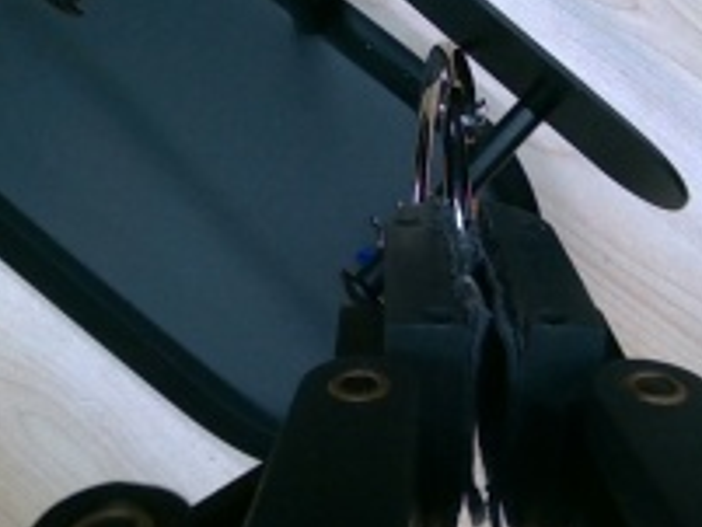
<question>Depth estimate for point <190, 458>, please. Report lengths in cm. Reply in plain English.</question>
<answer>Depth: 31.5 centimeters.</answer>
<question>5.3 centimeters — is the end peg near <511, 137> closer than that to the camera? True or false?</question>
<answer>False.</answer>
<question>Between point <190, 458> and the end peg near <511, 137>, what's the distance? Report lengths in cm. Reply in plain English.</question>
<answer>~25.1 centimeters</answer>
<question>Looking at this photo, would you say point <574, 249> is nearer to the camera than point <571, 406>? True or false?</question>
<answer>False.</answer>
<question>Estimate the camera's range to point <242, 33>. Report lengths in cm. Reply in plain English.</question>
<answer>Point <242, 33> sits about 30.8 centimeters away.</answer>
